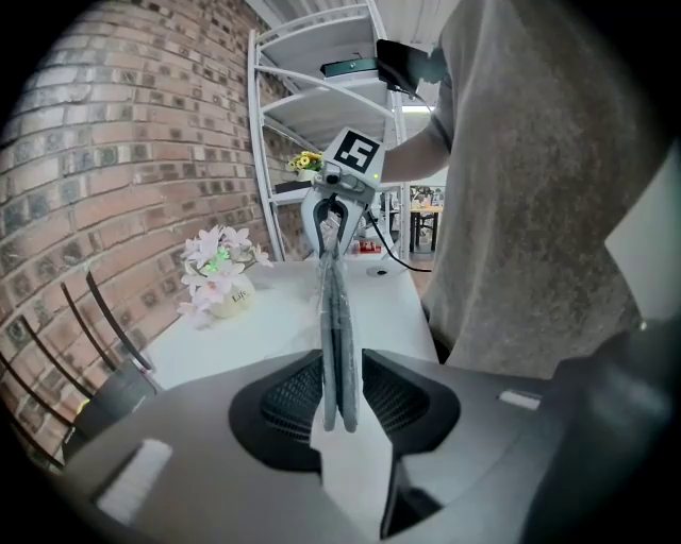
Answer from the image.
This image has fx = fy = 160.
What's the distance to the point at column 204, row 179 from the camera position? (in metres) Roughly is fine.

Somewhere near 0.39 m.

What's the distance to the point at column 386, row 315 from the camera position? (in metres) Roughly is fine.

Somewhere near 0.30 m.

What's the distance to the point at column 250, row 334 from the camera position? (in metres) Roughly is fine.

Somewhere near 0.28 m.

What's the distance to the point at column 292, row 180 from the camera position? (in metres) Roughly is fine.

Somewhere near 0.92 m.

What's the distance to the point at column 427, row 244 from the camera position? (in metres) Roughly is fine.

Somewhere near 3.01 m.

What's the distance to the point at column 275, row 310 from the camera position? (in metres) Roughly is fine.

Somewhere near 0.34 m.

